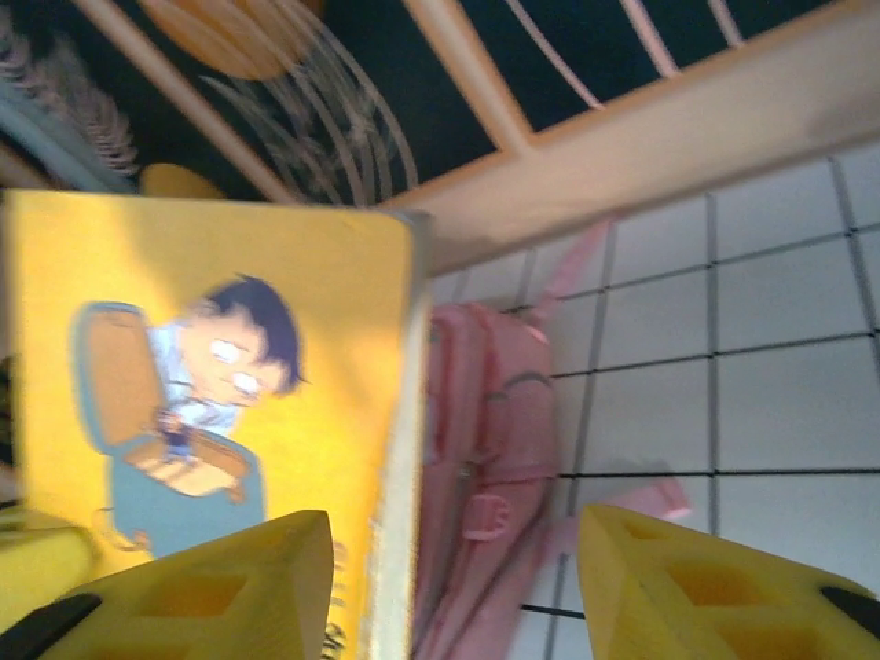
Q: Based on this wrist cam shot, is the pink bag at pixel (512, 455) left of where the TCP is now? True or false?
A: False.
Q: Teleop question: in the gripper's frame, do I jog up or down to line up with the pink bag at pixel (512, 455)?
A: Down.
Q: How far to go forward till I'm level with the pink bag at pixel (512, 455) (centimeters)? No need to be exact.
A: 27 centimeters forward.
